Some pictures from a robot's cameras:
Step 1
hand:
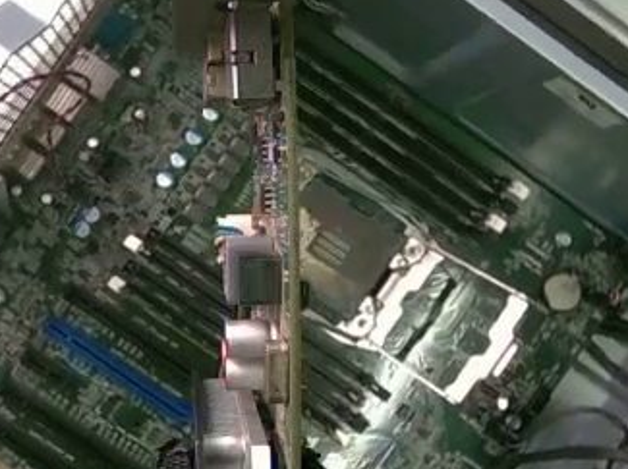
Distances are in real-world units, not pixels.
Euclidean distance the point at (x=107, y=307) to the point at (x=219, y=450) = 11.0 in
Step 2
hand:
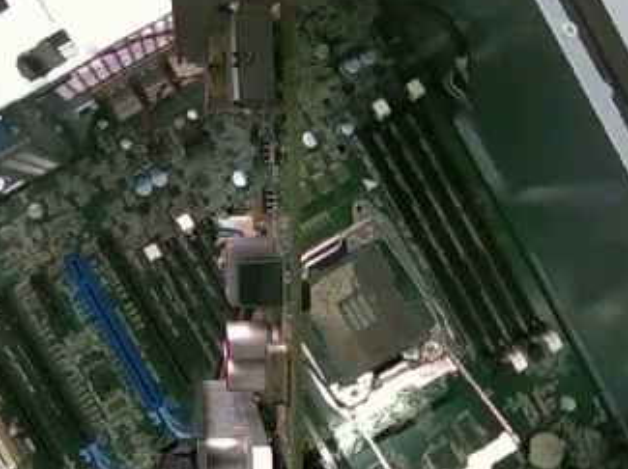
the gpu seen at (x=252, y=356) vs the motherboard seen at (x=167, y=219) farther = The motherboard
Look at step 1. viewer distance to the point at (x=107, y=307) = 15.2 in
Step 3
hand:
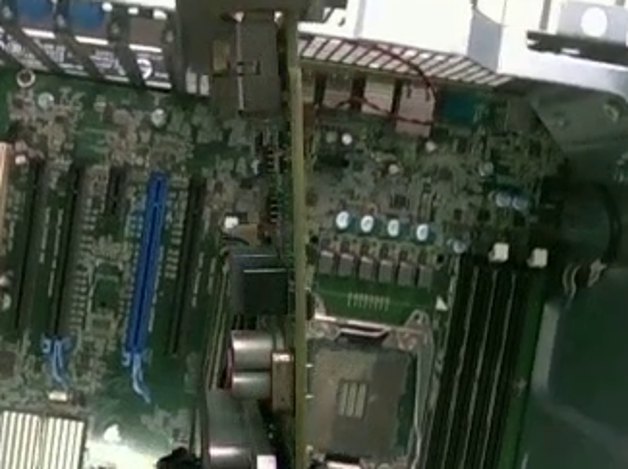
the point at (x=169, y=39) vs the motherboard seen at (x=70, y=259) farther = The motherboard seen at (x=70, y=259)
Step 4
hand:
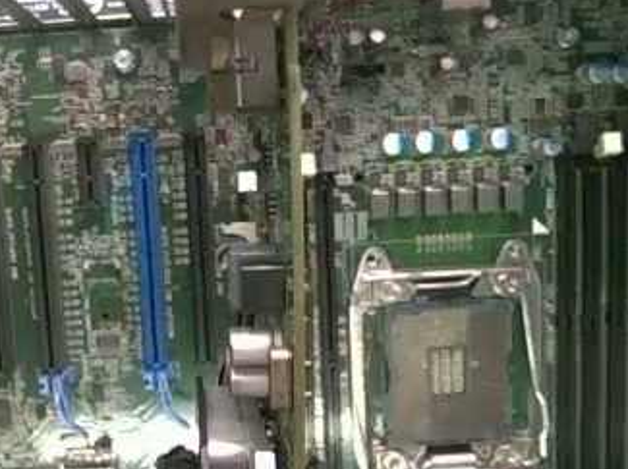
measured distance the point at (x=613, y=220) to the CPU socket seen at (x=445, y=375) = 3.5 in
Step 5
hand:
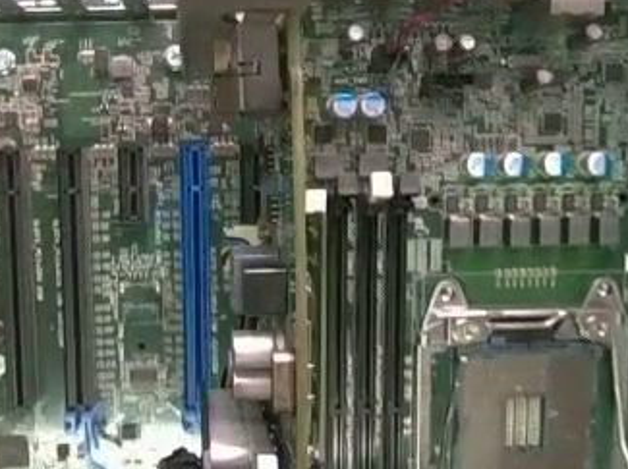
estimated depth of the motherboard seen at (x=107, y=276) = 10.1 in
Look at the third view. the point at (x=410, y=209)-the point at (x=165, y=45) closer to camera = The point at (x=165, y=45)
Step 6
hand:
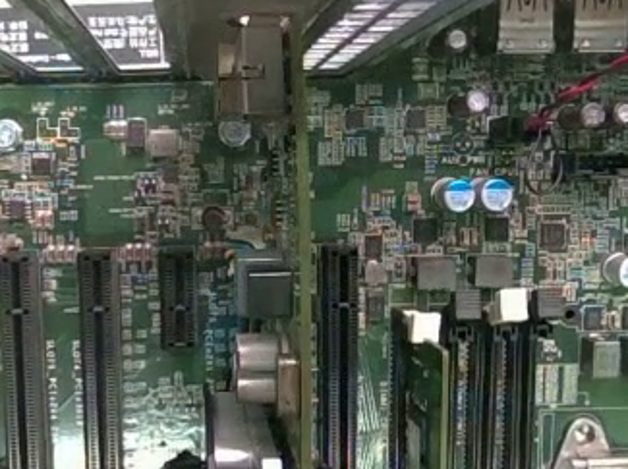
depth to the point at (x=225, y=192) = 7.7 in
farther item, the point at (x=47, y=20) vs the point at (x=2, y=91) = The point at (x=2, y=91)
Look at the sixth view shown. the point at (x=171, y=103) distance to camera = 7.5 in
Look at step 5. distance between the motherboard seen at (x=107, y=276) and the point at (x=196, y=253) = 1.3 in
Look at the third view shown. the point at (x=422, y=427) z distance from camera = 16.0 in
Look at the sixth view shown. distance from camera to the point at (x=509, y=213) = 8.2 in
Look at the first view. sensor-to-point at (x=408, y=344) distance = 16.1 in
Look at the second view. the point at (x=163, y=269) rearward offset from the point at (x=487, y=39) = 2.5 in
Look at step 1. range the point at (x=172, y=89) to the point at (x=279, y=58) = 11.0 in
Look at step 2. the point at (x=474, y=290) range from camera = 16.3 in
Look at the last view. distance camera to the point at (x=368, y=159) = 7.9 in
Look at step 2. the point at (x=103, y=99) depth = 14.6 in
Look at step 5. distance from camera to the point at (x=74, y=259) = 9.8 in
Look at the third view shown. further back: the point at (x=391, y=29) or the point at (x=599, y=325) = The point at (x=599, y=325)
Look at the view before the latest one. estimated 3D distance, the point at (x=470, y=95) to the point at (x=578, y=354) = 3.9 in
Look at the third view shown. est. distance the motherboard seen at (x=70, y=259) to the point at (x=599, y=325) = 9.9 in
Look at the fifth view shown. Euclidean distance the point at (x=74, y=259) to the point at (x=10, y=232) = 0.9 in
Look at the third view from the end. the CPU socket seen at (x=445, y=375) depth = 12.4 in
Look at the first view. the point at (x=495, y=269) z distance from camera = 16.5 in
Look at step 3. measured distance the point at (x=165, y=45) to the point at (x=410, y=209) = 6.8 in
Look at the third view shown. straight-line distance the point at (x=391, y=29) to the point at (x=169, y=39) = 3.3 in
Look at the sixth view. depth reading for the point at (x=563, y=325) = 8.4 in
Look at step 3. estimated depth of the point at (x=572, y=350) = 15.0 in
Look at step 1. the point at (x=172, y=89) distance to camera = 15.3 in
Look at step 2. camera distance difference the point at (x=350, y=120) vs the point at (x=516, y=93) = 3.1 in
